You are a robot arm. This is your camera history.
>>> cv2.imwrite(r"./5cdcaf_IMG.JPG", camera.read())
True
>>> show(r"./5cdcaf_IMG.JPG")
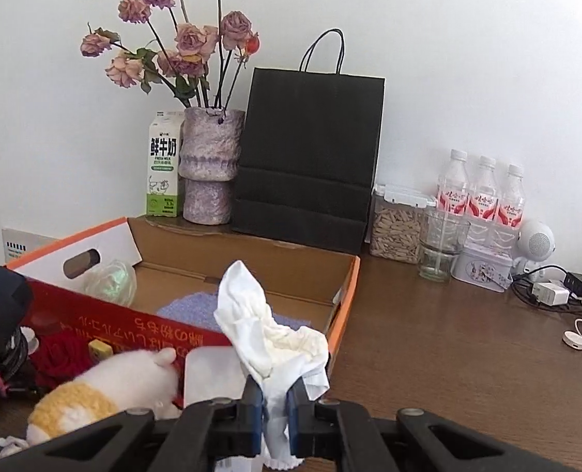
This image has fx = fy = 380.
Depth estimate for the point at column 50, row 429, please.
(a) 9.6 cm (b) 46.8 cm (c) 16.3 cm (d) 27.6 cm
(c)

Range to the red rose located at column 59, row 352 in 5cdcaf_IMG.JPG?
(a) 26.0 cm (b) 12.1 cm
(a)

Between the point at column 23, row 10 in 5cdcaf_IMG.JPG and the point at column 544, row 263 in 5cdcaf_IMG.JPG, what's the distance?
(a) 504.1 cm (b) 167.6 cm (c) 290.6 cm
(b)

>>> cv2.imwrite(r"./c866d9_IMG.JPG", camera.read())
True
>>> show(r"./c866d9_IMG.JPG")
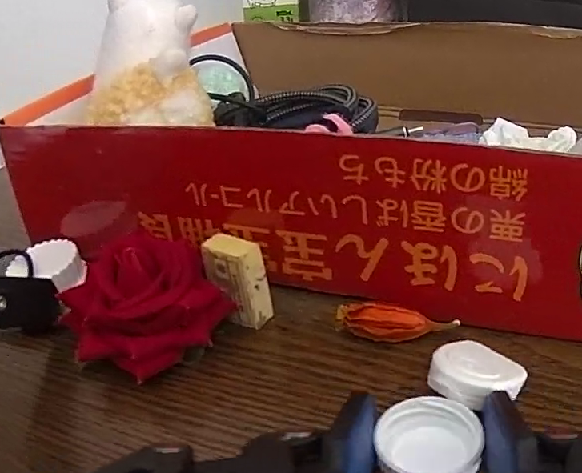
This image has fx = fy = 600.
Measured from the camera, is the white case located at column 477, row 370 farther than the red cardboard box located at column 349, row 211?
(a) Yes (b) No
(b)

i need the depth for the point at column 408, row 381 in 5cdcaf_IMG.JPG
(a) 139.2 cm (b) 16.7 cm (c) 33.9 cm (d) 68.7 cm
(c)

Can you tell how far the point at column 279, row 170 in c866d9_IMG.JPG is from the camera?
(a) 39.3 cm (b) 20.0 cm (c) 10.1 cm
(b)

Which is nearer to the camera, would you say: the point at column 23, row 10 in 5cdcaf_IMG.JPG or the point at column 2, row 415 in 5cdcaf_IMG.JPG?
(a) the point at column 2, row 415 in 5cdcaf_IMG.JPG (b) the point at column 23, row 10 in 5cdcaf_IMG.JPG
(a)

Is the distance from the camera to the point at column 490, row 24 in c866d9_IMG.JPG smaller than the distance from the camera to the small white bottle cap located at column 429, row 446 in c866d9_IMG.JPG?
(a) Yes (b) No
(b)

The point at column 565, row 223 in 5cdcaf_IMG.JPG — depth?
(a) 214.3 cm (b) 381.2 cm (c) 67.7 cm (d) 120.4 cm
(c)

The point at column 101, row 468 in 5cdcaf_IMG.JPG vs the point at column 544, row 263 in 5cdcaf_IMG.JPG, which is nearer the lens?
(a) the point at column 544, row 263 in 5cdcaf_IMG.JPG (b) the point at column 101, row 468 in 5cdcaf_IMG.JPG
(b)

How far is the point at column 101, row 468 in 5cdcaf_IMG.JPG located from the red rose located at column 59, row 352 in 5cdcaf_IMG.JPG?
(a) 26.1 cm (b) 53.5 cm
(a)

